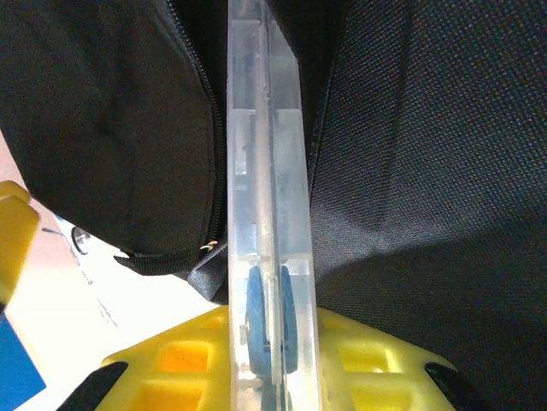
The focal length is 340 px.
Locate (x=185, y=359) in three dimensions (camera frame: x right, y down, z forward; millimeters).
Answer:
(-18, 32, 70)

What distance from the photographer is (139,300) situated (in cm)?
48.1

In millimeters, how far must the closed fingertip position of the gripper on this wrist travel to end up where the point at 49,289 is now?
684

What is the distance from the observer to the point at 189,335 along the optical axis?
0.074 m

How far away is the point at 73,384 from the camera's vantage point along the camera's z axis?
0.623 meters

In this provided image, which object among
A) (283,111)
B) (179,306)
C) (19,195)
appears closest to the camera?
(283,111)

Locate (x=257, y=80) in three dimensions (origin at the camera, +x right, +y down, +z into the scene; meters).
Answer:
(-0.003, -0.031, 0.084)

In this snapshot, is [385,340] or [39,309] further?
[39,309]

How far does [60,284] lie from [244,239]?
702 mm

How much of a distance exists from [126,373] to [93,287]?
0.660 meters

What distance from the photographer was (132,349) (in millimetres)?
69

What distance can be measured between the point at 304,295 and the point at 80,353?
2.401 ft

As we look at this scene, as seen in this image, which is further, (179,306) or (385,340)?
(179,306)

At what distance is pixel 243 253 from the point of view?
0.235 ft

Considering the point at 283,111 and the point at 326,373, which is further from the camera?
the point at 283,111

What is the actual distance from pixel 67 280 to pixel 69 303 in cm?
4.4

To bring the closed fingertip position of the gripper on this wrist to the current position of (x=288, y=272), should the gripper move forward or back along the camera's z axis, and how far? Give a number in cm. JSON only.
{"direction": "back", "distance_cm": 2.3}

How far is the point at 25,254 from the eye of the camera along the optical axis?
0.133m

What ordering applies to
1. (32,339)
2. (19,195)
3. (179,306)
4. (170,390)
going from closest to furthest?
(170,390) → (19,195) → (179,306) → (32,339)

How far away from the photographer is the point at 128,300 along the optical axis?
51.5 centimetres

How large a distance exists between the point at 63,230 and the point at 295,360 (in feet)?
2.128

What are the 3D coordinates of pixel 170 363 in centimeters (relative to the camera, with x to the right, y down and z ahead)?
(-2.0, 3.1, 6.5)

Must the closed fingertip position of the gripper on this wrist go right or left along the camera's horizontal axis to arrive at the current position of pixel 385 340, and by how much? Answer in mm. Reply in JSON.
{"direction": "right", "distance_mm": 23}

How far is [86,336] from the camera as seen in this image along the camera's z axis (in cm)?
64.9

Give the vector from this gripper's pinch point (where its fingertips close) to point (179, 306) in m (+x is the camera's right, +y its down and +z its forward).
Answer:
(-0.108, 0.087, 0.299)

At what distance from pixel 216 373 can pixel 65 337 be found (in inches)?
28.12

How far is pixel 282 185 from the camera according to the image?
77 millimetres
